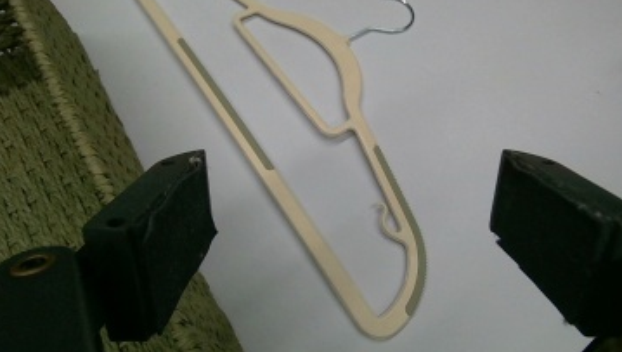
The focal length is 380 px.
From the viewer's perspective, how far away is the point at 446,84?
1.039 ft

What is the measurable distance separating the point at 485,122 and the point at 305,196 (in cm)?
16.1

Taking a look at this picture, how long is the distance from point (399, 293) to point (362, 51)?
0.207 meters

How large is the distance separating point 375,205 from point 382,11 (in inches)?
7.72

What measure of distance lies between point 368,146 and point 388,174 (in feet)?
0.090

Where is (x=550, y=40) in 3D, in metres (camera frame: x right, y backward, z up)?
(0.225, -0.340, 0.127)

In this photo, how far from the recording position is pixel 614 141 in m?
0.294

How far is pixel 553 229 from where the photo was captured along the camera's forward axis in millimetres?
77

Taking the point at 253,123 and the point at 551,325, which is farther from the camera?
the point at 253,123

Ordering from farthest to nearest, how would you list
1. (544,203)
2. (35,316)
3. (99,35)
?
(99,35) → (544,203) → (35,316)

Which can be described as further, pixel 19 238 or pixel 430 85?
pixel 430 85

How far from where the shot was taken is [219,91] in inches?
12.16

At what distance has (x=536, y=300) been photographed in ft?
0.791

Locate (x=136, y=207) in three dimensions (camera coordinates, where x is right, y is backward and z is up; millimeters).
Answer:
(-34, -76, -6)

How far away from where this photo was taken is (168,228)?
0.080 metres

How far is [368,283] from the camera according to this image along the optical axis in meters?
0.245

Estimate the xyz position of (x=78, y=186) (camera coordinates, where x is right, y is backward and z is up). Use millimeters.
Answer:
(-161, -268, -7)

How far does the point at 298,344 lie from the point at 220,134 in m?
0.160

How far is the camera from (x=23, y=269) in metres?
0.067

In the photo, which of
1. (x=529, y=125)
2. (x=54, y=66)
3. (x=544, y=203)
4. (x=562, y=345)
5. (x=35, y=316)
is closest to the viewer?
(x=35, y=316)

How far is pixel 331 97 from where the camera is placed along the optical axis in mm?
309

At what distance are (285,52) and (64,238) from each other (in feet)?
0.709

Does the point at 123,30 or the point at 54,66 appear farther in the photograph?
the point at 123,30
